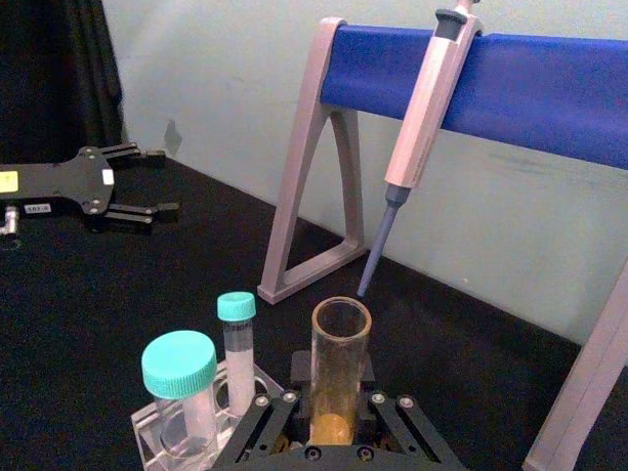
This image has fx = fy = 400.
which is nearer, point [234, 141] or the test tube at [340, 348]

test tube at [340, 348]

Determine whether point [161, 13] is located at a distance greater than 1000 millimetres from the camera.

Nope.

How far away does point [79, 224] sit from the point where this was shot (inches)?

22.5

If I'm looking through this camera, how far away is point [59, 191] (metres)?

0.333

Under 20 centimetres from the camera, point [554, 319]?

Nope.

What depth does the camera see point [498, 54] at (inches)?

10.4

